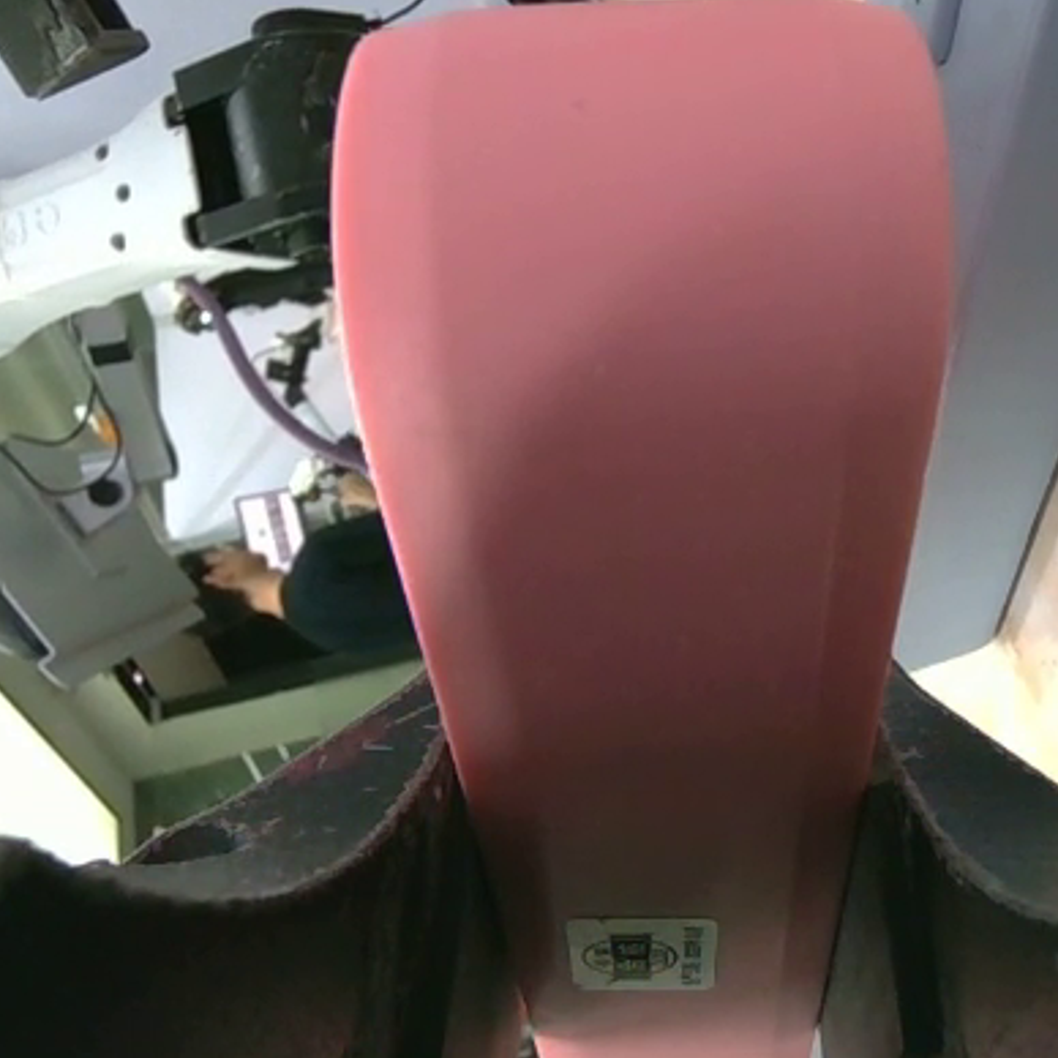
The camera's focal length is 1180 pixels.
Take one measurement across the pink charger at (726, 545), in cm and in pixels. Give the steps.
True size ≈ 2.9 cm
Endpoints: (396, 545), (909, 545)
Size in the image = 909 - 396 = 513 px
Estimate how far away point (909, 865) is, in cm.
7.8
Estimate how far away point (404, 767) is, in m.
0.09
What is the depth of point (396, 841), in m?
0.07
